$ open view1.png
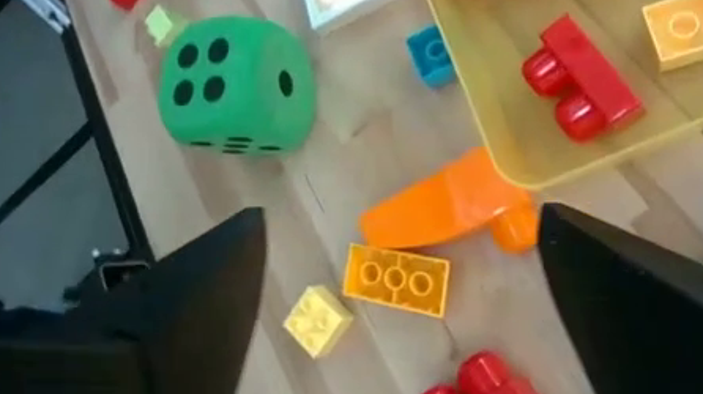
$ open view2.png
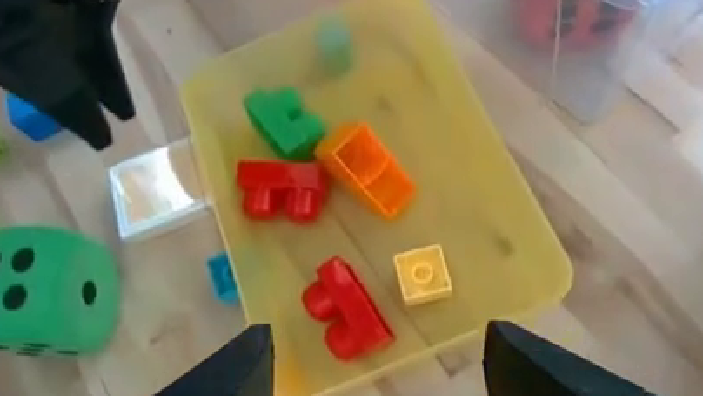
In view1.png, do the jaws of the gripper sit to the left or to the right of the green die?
Right.
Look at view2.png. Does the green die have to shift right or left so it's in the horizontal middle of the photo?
Right.
